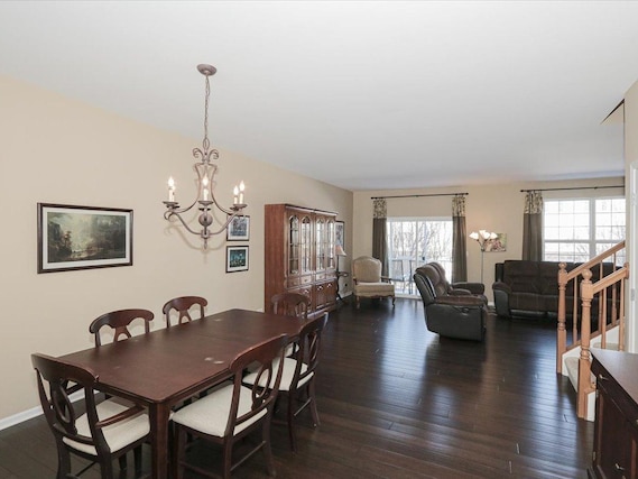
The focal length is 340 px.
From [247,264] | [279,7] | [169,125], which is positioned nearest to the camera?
[279,7]

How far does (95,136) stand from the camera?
326 cm

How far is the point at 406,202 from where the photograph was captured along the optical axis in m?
8.14

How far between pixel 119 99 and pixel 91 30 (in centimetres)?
111

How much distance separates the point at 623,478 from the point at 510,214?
21.3ft

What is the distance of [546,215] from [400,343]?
4.62 meters

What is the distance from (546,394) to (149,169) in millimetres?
4646

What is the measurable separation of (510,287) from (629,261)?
161 inches

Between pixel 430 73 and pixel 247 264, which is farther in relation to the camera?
pixel 247 264

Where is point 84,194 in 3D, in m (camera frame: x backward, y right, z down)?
(-3.19, -2.13, -0.41)

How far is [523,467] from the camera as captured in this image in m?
2.19

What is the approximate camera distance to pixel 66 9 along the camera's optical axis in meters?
1.86

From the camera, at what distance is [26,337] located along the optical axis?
2.84 meters

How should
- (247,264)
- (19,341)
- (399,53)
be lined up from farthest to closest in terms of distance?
(247,264) → (19,341) → (399,53)

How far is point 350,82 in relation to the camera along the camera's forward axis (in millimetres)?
2616

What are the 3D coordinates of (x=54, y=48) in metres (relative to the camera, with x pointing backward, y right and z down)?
(-2.27, -1.71, -1.24)

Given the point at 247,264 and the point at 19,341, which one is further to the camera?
the point at 247,264

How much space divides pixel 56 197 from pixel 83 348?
1.38 metres

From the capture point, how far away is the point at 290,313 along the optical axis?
4.70 meters

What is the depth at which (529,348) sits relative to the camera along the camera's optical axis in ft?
14.9

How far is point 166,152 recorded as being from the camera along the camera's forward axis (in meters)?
3.92

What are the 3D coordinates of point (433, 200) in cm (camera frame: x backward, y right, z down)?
(-788, 271, -93)

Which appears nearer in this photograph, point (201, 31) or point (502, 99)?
point (201, 31)
